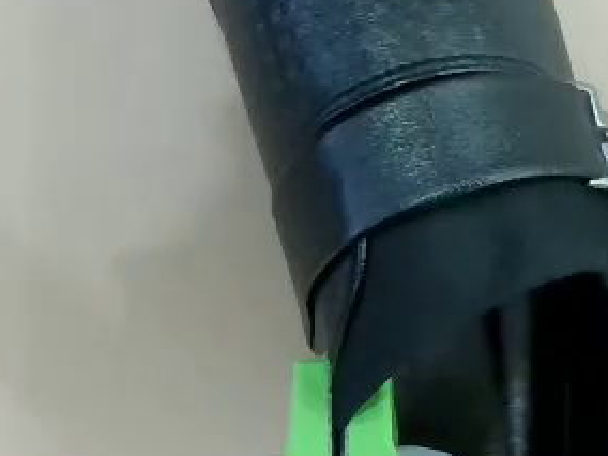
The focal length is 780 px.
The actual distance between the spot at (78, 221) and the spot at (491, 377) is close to 13.2 cm.
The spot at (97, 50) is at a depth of 21.0 cm.
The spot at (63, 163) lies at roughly 22.0 cm from the camera.
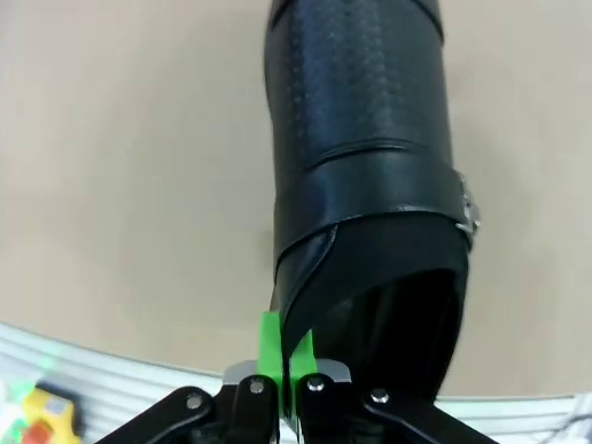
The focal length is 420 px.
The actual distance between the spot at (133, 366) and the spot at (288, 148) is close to 46.1 cm.
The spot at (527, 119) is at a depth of 23.9 cm.
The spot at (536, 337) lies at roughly 27.9 cm from the camera.
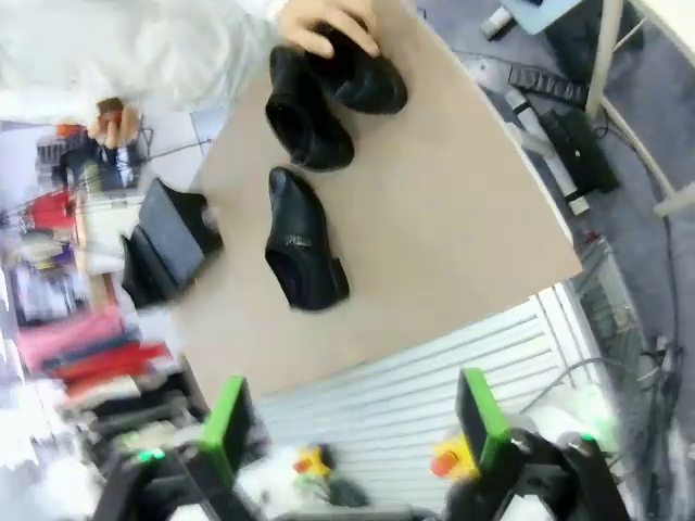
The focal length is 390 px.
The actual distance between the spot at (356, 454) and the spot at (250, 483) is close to 33.5 cm.
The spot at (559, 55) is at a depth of 83.8 cm.
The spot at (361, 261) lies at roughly 61.7 cm from the camera.
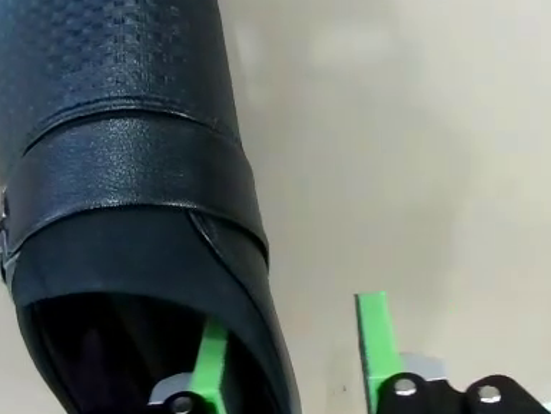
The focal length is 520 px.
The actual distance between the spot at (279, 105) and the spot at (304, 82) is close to 1.3 cm.
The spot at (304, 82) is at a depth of 19.0 cm.
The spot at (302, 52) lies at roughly 18.6 cm from the camera.
